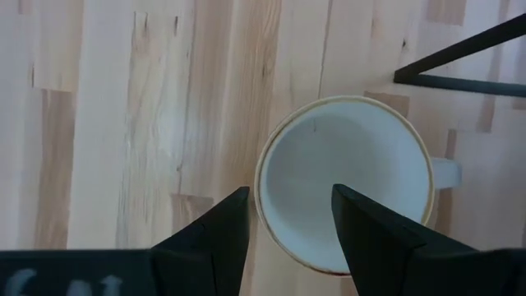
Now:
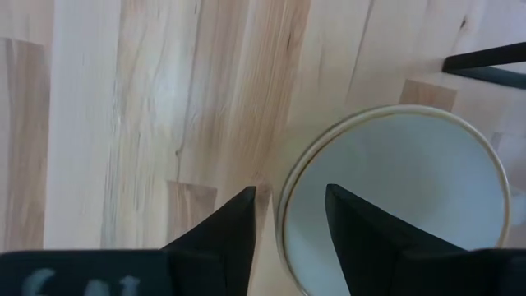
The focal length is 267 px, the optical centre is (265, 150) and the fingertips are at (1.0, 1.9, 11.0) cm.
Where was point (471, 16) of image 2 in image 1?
[408, 37]
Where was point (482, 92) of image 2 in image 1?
[431, 96]
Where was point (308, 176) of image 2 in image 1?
[273, 163]
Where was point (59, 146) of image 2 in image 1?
[81, 170]
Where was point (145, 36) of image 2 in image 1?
[149, 77]
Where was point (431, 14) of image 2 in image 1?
[376, 39]
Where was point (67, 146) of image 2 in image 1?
[88, 170]
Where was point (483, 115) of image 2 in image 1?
[436, 116]
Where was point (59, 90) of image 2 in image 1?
[82, 125]
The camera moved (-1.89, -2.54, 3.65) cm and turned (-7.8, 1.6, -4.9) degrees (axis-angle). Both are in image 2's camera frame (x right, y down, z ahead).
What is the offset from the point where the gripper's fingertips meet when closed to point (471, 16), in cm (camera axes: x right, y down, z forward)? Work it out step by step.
Same point in image 1: (408, 37)
Lens distortion: small
Corrected for the turn = (408, 37) rotated by (7.8, -1.6, 4.9) degrees = (419, 7)
Shift in x = 419 − 471 = -52 px
Pixels from centre = 419 − 265 = 154 px
Depth = (focal length × move right − pixels from centre × move ahead) / shift = (267 × (-1.89) − 154 × 3.65) / (-52) = (-504.63 − 562.1) / (-52) = -1066.73 / (-52) = 20.5 cm
Right of the camera ≈ 16.0 cm
Down from the camera ≈ -10.4 cm
From the fingertips = (right, down, depth) − fingertips = (16.0, -10.4, 20.5) − (1.0, 1.9, 11.0) = (15.0, -12.3, 9.5) cm
Between the fingers? no
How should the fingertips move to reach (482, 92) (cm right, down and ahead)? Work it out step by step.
Same point in image 1: (431, 96)
Lens distortion: small
Corrected for the turn = (431, 96) rotated by (7.8, -1.6, 4.9) degrees = (432, 73)
Shift in x = 432 − 482 = -50 px
Pixels from centre = 432 − 265 = 167 px
Depth = (focal length × move right − pixels from centre × move ahead) / shift = (267 × (-1.89) − 167 × 3.65) / (-50) = (-504.63 − 609.55) / (-50) = -1114.18 / (-50) = 22.3 cm
Right of the camera ≈ 18.4 cm
Down from the camera ≈ -5.0 cm
From the fingertips = (right, down, depth) − fingertips = (18.4, -5.0, 22.3) − (1.0, 1.9, 11.0) = (17.4, -6.9, 11.3) cm
Between the fingers? no
